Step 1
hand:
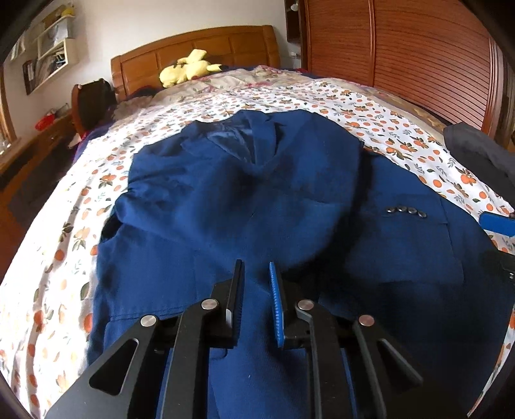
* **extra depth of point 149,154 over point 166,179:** 6.2 centimeters
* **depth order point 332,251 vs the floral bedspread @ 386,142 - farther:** the floral bedspread @ 386,142
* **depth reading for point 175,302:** 15.5 centimeters
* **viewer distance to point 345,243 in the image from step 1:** 16.8 centimeters
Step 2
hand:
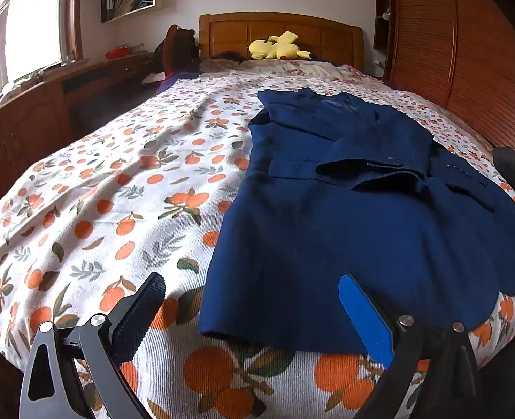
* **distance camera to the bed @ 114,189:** 20.7 centimeters
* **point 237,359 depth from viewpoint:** 8.6 centimeters
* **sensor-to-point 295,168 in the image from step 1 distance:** 27.4 centimeters
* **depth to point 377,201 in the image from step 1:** 21.0 centimeters
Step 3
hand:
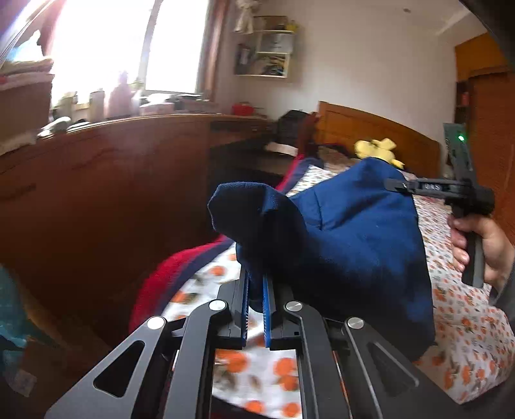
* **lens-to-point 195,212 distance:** 103.8 centimeters
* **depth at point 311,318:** 7.1 centimeters
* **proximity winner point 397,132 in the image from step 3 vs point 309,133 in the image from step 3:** point 309,133 in the image from step 3
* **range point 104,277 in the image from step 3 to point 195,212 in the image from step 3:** 59.7 centimeters
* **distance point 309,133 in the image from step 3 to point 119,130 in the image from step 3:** 114.1 centimeters
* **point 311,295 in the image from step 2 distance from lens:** 10.6 centimeters
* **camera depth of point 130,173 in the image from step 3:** 58.6 centimeters
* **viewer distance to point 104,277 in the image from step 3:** 54.2 centimeters
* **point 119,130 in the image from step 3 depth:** 47.8 centimeters
